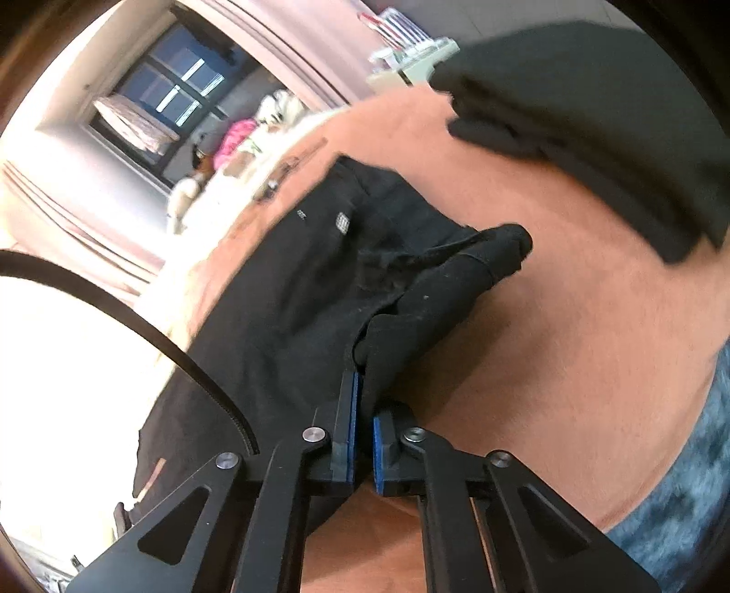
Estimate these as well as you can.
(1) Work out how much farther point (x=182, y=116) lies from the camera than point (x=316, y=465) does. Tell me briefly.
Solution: Around 154.5 centimeters deeper.
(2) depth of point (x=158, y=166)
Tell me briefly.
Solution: 176.7 centimeters from the camera.
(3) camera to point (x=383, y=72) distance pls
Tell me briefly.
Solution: Approximately 111.1 centimeters.
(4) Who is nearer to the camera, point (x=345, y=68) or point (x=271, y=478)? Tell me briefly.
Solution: Looks like point (x=271, y=478).
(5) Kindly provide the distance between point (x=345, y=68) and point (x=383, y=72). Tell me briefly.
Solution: Estimated: 19.5 centimeters.
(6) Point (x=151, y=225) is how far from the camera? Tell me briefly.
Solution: 138.9 centimeters from the camera.
